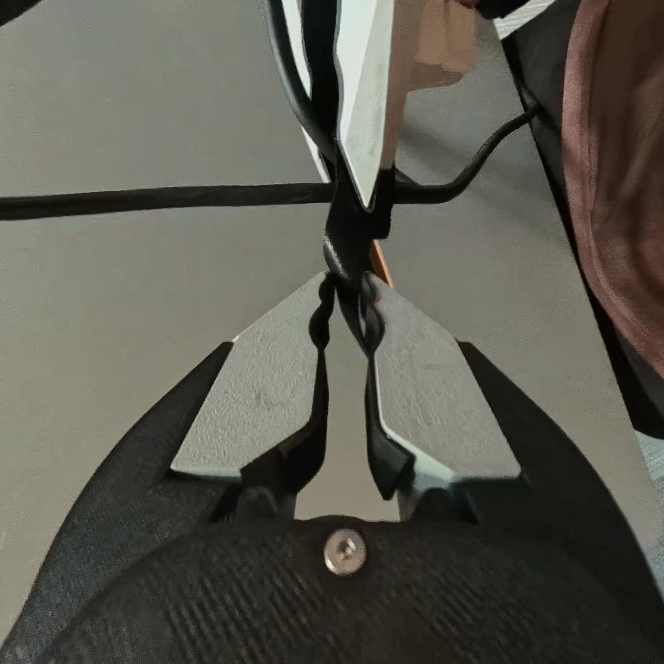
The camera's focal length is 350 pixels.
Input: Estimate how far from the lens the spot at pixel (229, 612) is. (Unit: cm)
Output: I'd say 4.8 cm.
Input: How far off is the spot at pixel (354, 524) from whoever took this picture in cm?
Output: Roughly 5.5 cm from the viewpoint.
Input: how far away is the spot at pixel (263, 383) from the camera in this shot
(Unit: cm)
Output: Looks like 8.4 cm.
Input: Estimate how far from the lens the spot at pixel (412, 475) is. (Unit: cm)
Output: The depth is 7.0 cm.
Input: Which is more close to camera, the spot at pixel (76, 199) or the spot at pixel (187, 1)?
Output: That would be the spot at pixel (76, 199).
